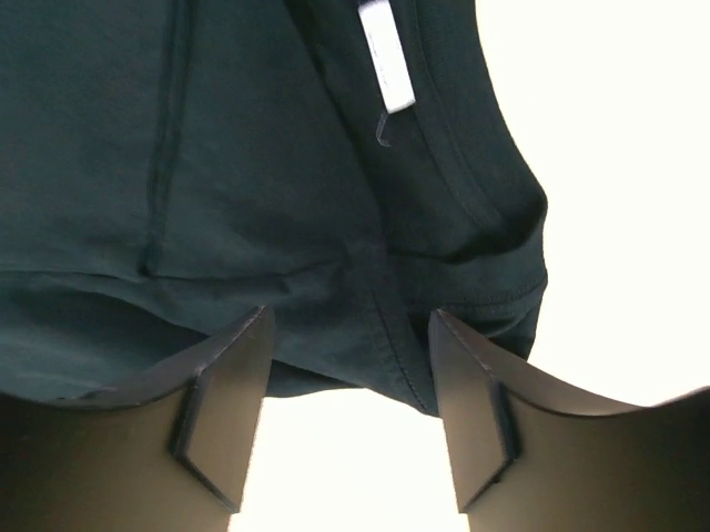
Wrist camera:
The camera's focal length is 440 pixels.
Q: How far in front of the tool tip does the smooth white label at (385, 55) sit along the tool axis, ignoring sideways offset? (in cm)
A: About 6.3 cm.
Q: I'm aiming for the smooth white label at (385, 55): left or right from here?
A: Right.
